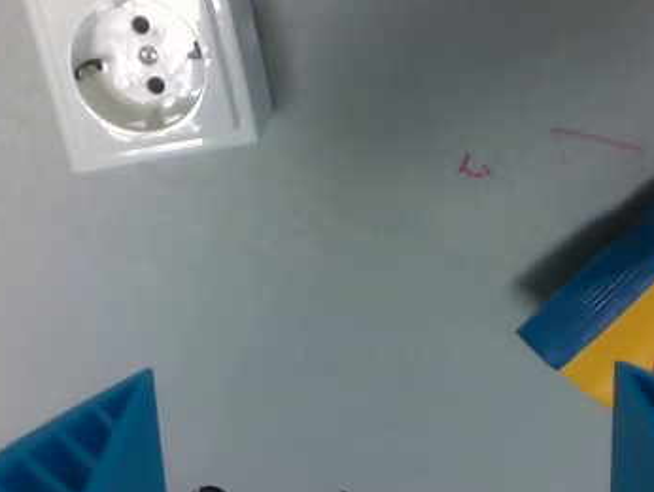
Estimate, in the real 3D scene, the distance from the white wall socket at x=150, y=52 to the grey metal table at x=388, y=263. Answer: 11.9 cm
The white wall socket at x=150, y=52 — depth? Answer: 37.5 cm
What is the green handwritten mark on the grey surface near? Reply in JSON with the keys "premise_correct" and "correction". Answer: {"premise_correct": false, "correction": "The handwritten marks on the grey surface are red, not green."}
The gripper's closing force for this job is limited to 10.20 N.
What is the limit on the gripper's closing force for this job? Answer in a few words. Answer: 10.20 N
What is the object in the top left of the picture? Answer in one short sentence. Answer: It is a white electrical power socket.
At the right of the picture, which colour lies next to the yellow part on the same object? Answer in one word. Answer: Blue
